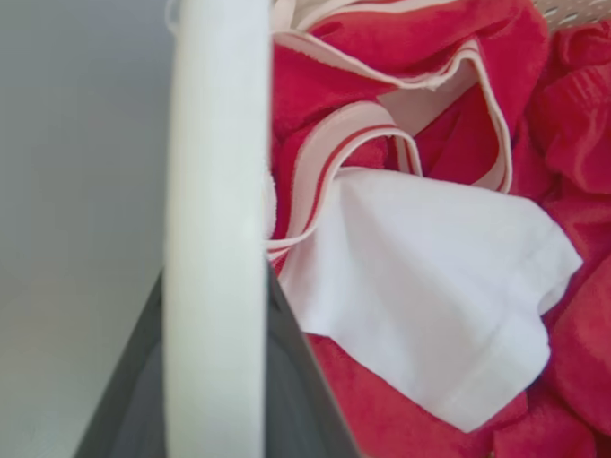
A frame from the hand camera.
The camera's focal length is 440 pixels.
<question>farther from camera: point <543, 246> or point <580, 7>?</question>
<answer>point <580, 7></answer>
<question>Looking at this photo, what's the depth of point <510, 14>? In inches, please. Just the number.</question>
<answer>6.0</answer>
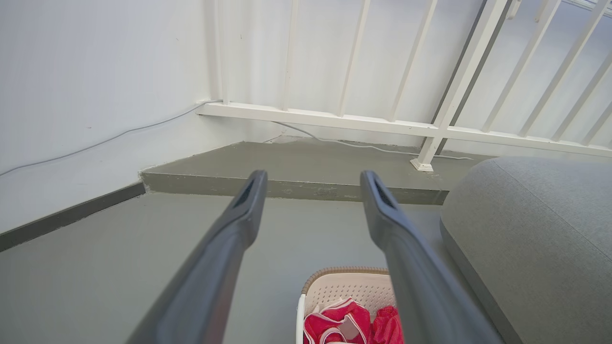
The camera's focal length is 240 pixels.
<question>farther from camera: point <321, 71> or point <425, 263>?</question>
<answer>point <321, 71></answer>
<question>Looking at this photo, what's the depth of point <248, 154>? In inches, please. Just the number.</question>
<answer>33.3</answer>
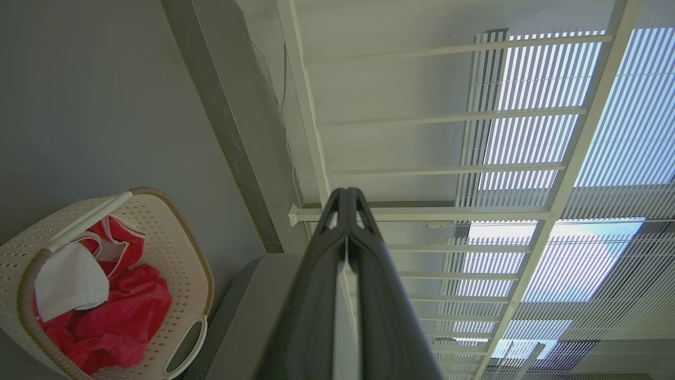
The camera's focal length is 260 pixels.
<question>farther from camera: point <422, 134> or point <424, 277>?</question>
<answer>point <424, 277></answer>
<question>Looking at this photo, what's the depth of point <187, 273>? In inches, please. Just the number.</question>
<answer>18.9</answer>
